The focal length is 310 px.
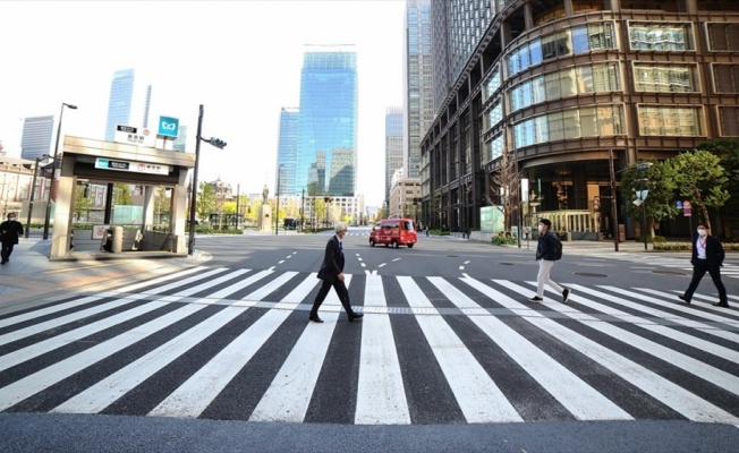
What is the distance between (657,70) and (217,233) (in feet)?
181

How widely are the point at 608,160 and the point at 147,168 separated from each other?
40.9 metres

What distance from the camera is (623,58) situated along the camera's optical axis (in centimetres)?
3309

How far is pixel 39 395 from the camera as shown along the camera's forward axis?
10.2ft

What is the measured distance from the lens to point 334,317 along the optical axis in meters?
6.14

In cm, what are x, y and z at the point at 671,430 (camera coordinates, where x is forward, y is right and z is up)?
(268, 258, -175)

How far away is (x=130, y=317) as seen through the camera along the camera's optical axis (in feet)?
19.3

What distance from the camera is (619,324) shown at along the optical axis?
5930 mm

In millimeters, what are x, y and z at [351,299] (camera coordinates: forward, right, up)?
(7719, -432, -1796)

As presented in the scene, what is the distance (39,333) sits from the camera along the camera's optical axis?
491cm

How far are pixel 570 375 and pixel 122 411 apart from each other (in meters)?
4.76

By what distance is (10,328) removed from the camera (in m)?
5.11

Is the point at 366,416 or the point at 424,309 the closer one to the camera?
the point at 366,416

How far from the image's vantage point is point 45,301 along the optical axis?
273 inches

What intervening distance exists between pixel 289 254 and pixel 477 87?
4641 cm

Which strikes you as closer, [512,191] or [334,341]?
[334,341]

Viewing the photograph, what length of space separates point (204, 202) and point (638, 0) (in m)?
64.1

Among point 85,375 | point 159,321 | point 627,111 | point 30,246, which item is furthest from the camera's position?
point 627,111

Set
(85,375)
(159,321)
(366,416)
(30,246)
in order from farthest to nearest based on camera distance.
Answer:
(30,246) > (159,321) > (85,375) > (366,416)

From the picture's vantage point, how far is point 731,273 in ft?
42.9

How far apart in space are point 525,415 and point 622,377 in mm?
1774

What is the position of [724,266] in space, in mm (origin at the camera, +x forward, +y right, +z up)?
(15203, 17192, -1947)

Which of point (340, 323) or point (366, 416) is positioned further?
point (340, 323)
